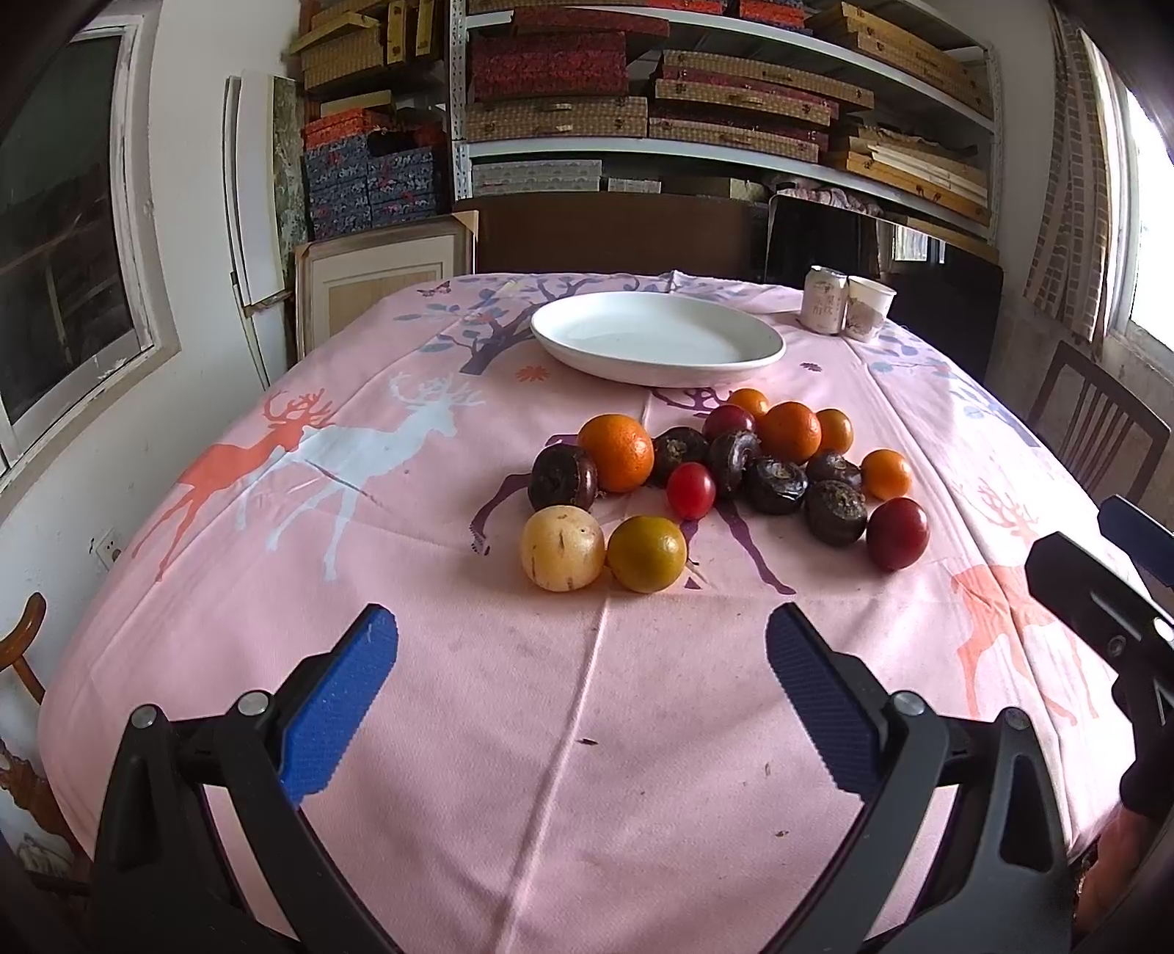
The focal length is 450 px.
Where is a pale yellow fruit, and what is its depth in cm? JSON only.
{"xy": [563, 548], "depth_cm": 19.9}
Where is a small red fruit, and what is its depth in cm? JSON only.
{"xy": [691, 490], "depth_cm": 24.4}
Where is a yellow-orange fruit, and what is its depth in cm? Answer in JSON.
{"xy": [646, 553], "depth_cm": 19.9}
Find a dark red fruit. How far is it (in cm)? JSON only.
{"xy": [896, 533], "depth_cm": 20.1}
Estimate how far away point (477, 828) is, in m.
0.118
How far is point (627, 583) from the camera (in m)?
0.205
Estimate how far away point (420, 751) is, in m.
0.142
